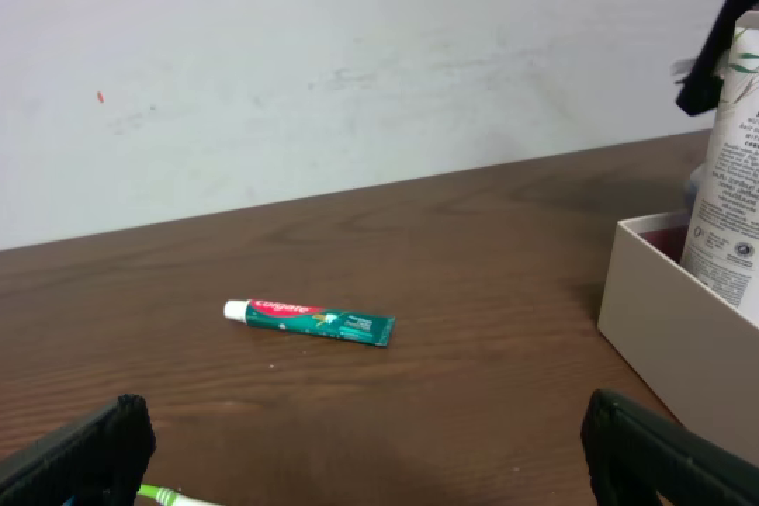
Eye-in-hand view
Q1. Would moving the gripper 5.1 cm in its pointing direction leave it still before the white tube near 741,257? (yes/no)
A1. Yes

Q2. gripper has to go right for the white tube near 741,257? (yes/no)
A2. Yes

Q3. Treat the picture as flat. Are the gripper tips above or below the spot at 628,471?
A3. Above

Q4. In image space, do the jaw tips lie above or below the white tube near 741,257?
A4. Below

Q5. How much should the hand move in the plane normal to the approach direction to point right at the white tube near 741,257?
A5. 18.9 cm to the right and 2.7 cm down

